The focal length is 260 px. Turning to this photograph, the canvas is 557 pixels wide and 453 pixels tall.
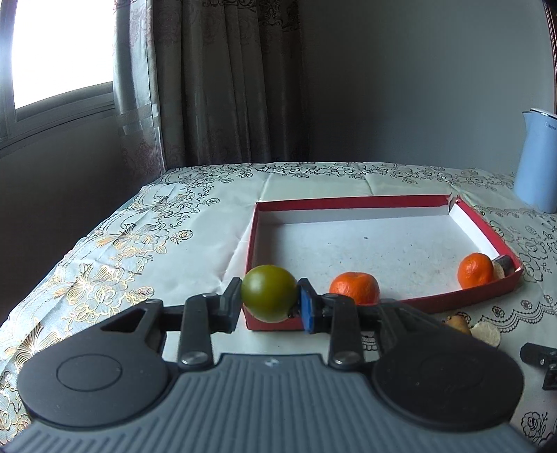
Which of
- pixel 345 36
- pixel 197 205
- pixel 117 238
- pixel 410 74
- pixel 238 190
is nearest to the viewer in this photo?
pixel 117 238

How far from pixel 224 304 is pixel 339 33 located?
51.61 inches

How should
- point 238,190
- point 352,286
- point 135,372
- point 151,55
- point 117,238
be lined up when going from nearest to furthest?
point 135,372 < point 352,286 < point 117,238 < point 238,190 < point 151,55

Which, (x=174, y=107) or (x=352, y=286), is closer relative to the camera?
(x=352, y=286)

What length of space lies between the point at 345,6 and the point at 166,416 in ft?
4.610

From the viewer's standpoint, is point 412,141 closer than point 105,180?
No

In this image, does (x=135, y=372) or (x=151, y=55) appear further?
(x=151, y=55)

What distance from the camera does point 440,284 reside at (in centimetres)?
23.3

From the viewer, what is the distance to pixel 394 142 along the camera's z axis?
1.067 meters

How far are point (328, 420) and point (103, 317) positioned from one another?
0.268 meters

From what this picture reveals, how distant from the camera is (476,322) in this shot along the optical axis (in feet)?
0.589

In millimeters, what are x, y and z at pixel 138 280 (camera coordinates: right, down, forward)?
(-157, 71, 272)

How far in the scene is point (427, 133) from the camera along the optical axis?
3.133 ft

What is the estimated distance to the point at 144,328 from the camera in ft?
0.239

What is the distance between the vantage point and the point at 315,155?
1317mm

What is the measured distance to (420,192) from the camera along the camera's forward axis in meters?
0.441

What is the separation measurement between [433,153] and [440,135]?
0.091m

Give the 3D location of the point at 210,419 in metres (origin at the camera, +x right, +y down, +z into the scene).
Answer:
(-0.012, 0.040, 0.040)

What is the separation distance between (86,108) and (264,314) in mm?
792

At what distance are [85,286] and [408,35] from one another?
134.5 cm

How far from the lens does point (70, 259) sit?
30.9cm

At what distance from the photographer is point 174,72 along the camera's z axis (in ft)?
1.934

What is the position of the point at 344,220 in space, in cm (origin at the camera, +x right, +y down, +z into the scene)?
(10.3, 0.1, 35.4)
